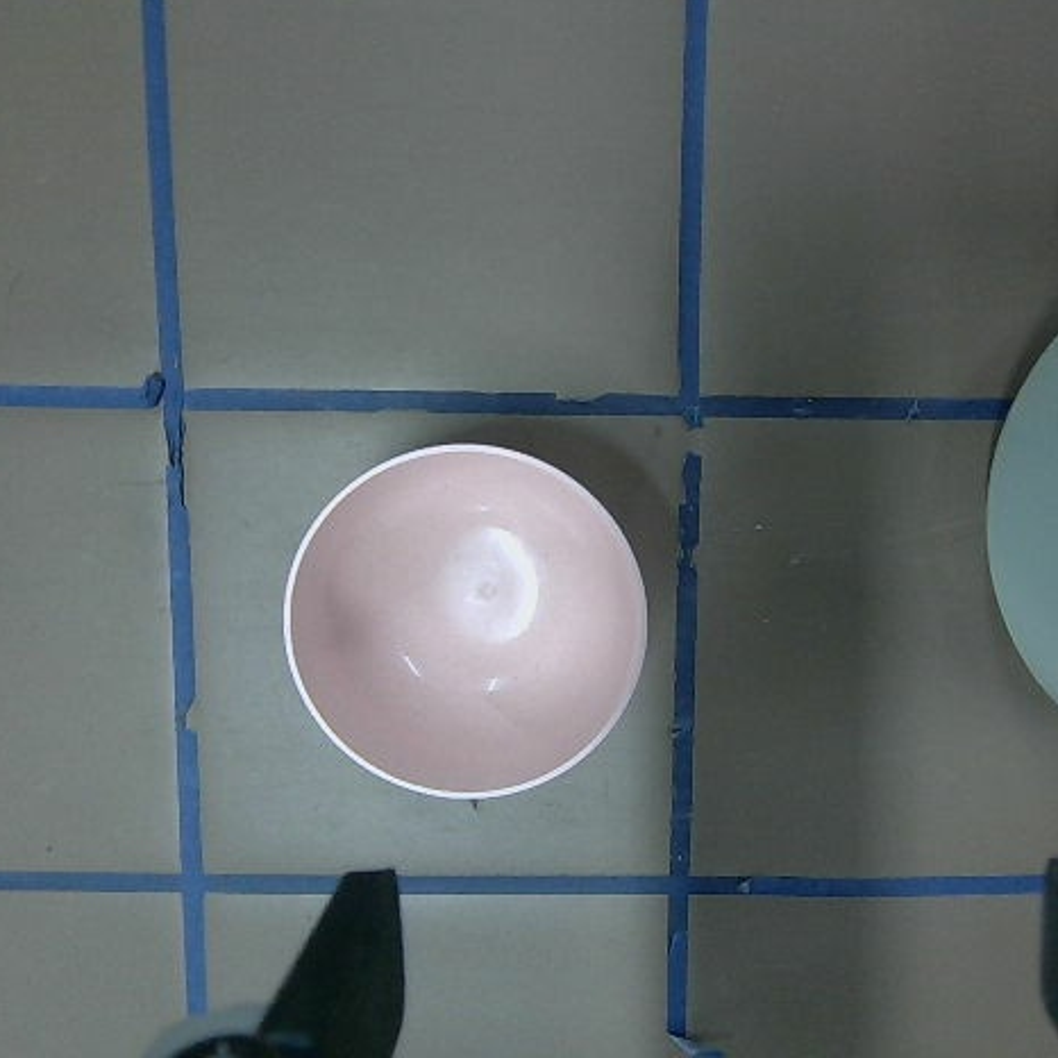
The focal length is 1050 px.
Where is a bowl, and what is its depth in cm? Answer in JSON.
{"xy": [468, 598], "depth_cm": 49.1}
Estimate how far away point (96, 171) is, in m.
0.466
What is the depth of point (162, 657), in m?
0.498
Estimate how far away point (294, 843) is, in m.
0.513
